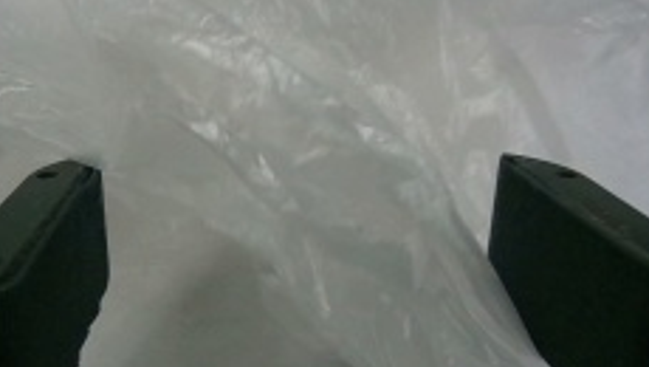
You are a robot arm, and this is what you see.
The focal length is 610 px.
Compare the depth of the surface at (605, 1) and the plastic bag at pixel (261, 97); which is closer to the camera? Answer: plastic bag at pixel (261, 97)
Seen from the camera, which is farther off, the surface at (328, 38) or the surface at (7, 77)? Answer: surface at (328, 38)
distance from camera to the surface at (136, 196)? Report lengths in cm. Answer: 12.9
Measure the surface at (328, 38) to the plastic bag at pixel (261, 97), straight line. Report lengths in cm. Answer: 3.3
how far between the surface at (136, 196) and the surface at (605, 297)
Report lengths in cm. Answer: 9.0
Would you say the surface at (80, 60) or the surface at (605, 297) is farther from the camera? Answer: surface at (80, 60)
What's the distance to the surface at (49, 15) from the camera position? Report lengths in cm. Answer: 14.4
